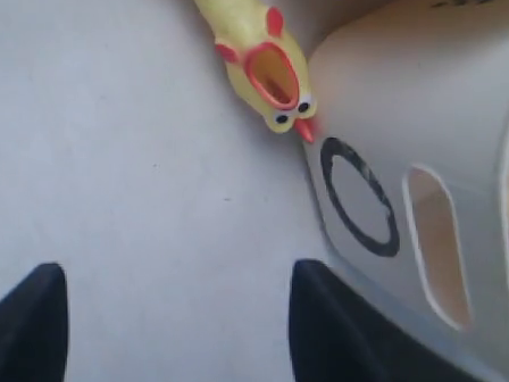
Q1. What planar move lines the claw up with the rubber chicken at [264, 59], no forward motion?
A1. right by 0.04 m; up by 0.02 m

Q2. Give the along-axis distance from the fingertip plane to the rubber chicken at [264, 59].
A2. around 0.15 m

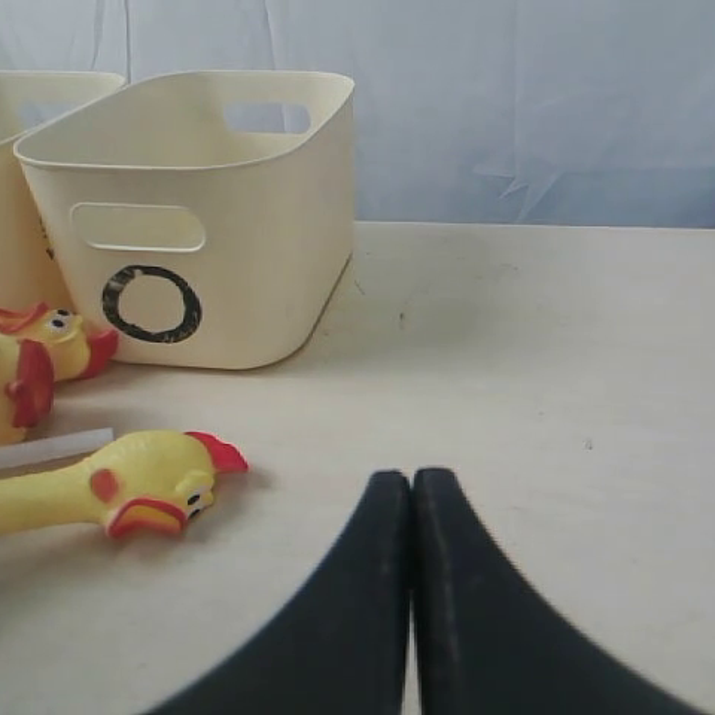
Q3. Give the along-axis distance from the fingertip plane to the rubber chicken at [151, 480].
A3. around 0.20 m

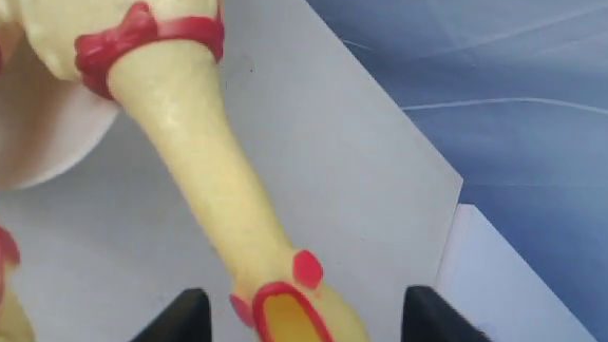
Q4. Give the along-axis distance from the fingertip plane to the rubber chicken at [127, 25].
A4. around 0.07 m

